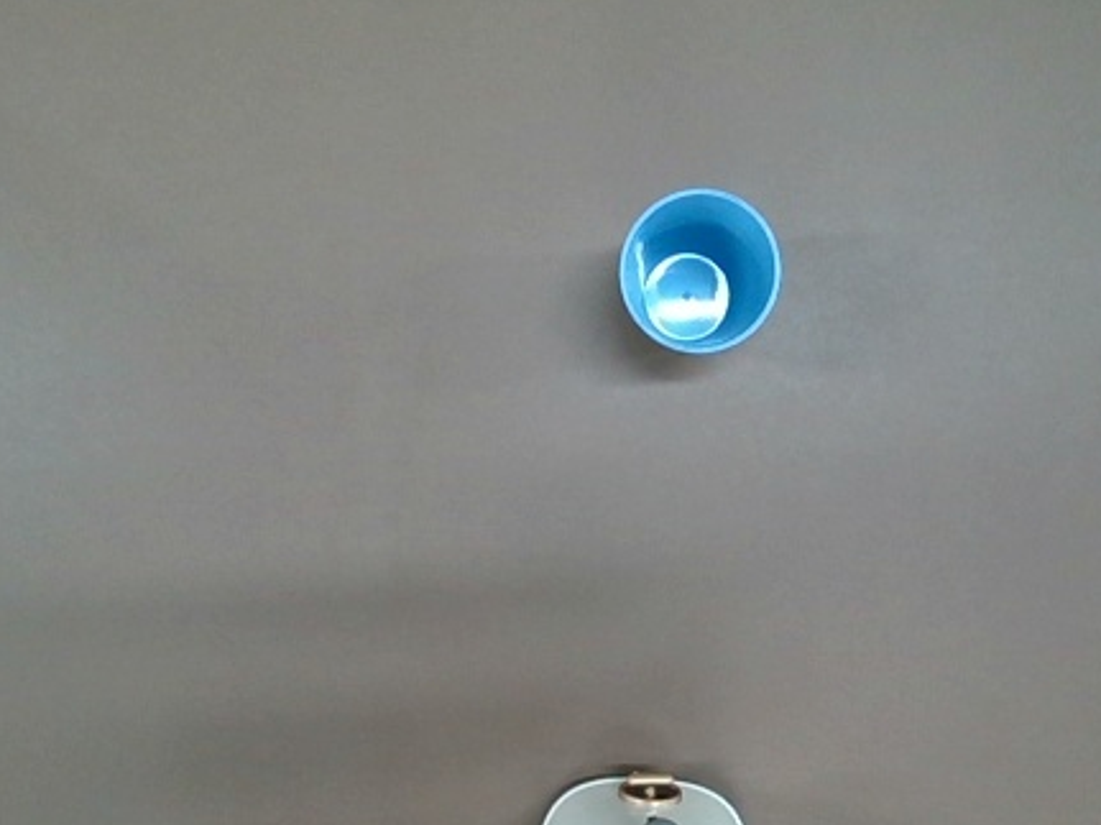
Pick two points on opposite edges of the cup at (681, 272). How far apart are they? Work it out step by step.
Physical size ≈ 8.7 cm
Edges: (619, 272), (780, 272)
Size in pixels = 780 − 619 = 161 px
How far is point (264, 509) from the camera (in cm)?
63.5
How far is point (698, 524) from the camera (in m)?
0.63
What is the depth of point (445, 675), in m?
0.65
